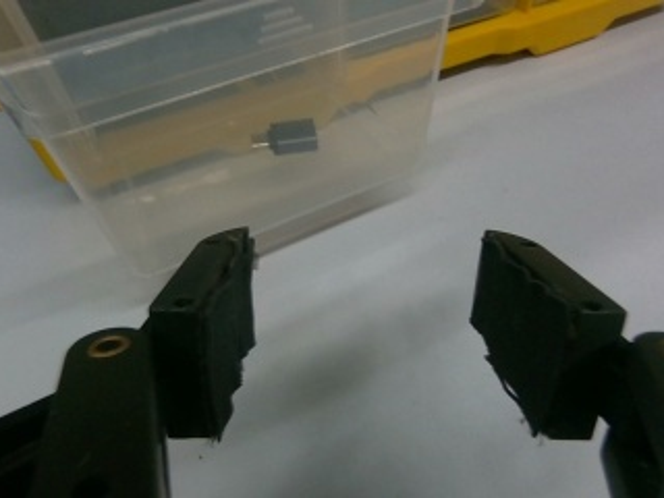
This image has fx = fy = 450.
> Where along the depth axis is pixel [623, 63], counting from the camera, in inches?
10.4 inches
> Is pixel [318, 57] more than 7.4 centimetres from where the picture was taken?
yes
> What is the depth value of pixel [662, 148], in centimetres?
21.5 centimetres
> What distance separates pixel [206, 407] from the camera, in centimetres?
7.5 centimetres
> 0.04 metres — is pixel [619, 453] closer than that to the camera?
no
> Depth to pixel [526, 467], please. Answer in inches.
5.1 inches
